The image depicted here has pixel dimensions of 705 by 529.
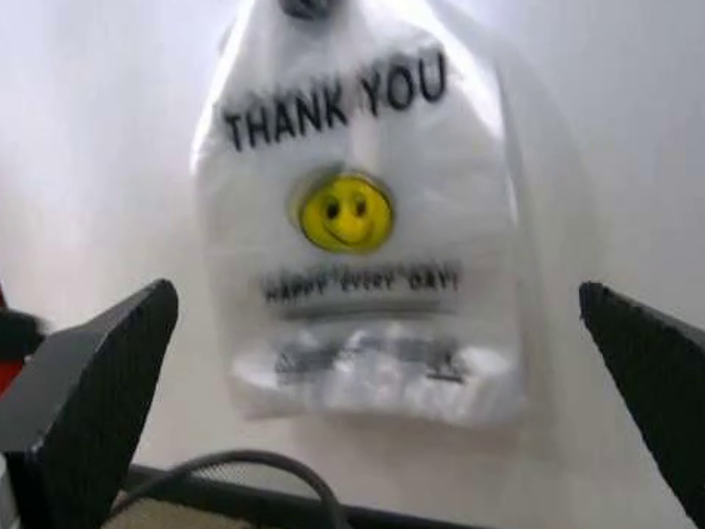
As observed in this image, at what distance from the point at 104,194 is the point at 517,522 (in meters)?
0.644

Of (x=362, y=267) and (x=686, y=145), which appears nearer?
(x=686, y=145)

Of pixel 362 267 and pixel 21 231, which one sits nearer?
pixel 362 267

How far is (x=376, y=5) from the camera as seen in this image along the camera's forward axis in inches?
17.01

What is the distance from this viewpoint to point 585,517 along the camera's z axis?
20.19 inches

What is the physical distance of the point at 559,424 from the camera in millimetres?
497

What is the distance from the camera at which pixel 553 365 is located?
48.2 cm

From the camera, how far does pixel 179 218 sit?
0.639 metres

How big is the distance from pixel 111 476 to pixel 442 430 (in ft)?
1.667

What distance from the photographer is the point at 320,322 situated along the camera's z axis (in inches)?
21.17

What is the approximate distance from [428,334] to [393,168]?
129 mm

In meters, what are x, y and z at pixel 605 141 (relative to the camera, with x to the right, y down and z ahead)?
(0.211, -0.077, 0.416)

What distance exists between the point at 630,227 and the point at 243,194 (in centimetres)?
37.1

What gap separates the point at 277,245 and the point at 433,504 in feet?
0.997

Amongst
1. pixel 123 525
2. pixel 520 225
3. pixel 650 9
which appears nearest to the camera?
pixel 650 9

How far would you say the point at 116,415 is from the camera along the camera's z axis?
8.7cm

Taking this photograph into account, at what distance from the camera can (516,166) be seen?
448 millimetres

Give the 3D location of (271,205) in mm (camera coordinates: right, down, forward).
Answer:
(-87, -48, 520)

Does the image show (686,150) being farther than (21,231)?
No

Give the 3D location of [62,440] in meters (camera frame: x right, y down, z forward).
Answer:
(-0.045, 0.021, 0.072)

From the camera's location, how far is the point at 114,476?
0.085 m

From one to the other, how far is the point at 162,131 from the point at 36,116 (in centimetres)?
26.1

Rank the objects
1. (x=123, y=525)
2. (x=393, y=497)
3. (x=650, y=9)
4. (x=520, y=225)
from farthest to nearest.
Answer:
(x=123, y=525)
(x=393, y=497)
(x=520, y=225)
(x=650, y=9)
